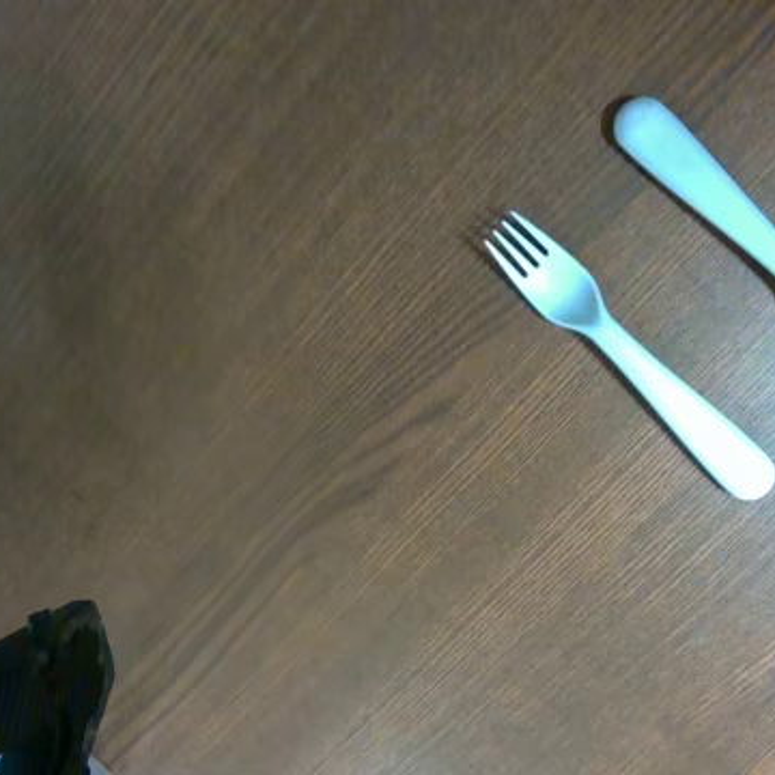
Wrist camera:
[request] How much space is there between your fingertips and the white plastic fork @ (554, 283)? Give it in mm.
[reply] 216 millimetres
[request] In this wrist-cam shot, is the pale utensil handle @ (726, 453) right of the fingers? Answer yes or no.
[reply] yes
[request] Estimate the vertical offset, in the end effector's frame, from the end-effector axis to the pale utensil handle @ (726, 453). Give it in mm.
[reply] down by 78 millimetres
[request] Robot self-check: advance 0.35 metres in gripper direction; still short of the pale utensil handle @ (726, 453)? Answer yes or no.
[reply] no
